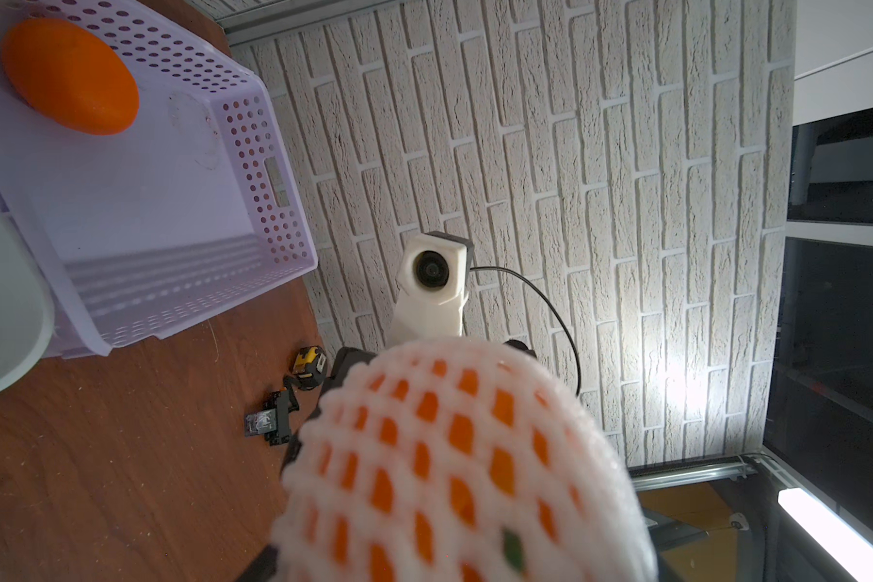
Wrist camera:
[INFO] Up or down in image to aim the gripper at the orange: up
[INFO] gripper approach distance the orange: 23.5 cm
